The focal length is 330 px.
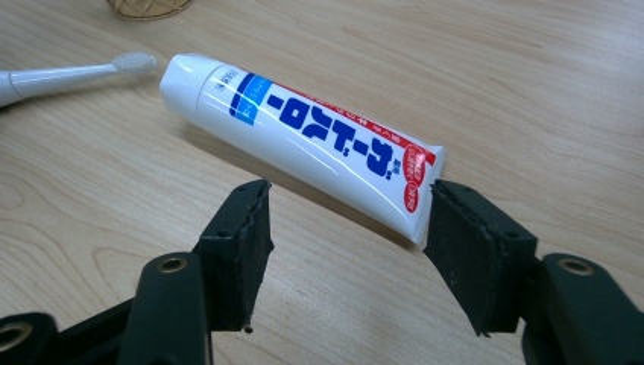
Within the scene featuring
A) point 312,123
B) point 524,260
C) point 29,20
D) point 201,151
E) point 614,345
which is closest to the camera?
point 614,345

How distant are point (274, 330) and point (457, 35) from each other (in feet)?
0.81

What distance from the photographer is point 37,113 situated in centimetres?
20.5

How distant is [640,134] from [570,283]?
21.3 cm

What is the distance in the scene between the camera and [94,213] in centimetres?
16.8

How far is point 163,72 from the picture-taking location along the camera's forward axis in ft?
0.75

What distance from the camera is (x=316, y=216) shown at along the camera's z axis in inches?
6.65

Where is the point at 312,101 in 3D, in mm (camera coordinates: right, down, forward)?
(-5, -42, 172)

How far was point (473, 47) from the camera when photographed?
248 mm

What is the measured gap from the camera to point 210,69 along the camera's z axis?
0.17 meters

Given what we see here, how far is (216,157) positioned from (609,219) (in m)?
0.21

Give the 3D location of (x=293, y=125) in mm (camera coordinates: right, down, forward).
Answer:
(-13, -28, 162)

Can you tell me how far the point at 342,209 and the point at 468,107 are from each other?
0.373ft

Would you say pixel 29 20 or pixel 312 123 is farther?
pixel 29 20

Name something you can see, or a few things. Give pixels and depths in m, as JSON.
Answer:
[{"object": "white toothpaste tube", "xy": [304, 130], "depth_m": 0.162}]

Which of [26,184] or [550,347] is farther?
[26,184]

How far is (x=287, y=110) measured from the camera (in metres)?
0.17

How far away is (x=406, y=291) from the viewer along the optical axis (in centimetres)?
14.9
